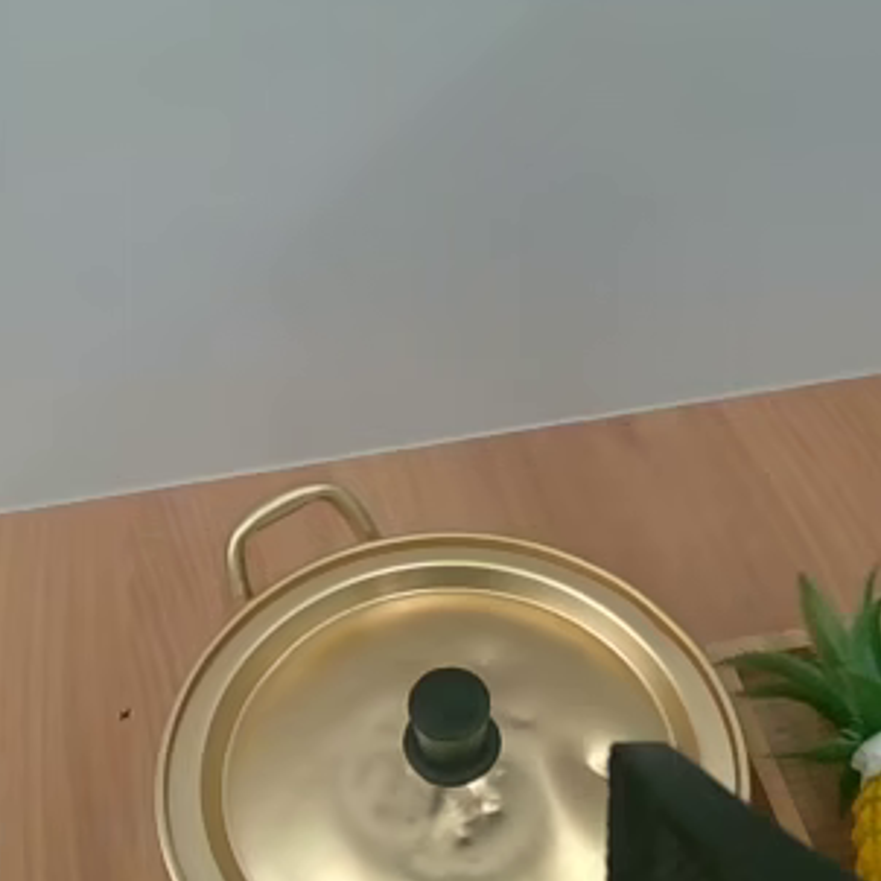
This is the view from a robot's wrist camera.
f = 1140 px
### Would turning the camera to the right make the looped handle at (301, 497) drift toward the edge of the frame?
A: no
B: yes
B

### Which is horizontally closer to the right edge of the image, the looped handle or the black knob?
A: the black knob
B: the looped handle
A

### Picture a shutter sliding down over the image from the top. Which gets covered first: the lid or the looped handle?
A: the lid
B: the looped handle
B

